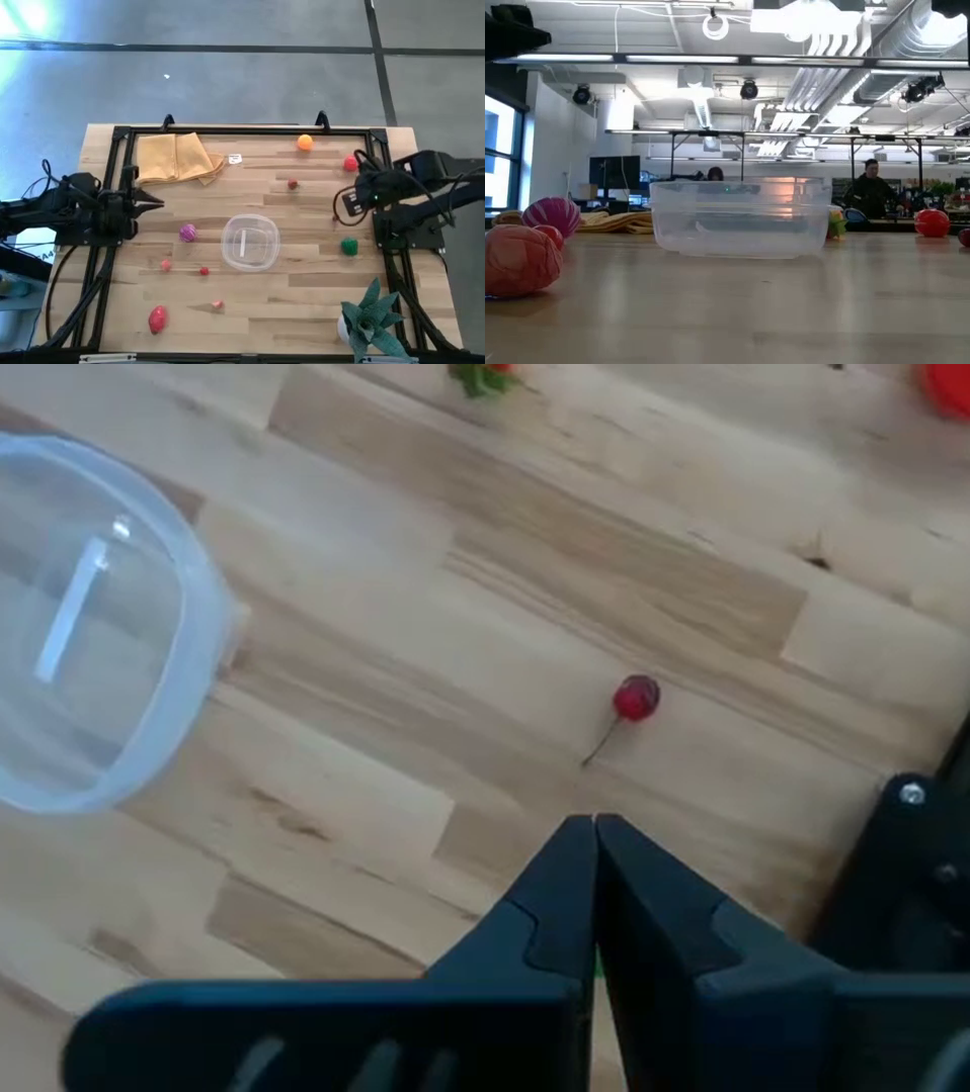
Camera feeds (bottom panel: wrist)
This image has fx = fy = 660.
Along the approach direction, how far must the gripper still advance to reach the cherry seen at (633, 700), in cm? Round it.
20 cm
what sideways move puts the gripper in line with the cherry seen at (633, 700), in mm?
35 mm to the right
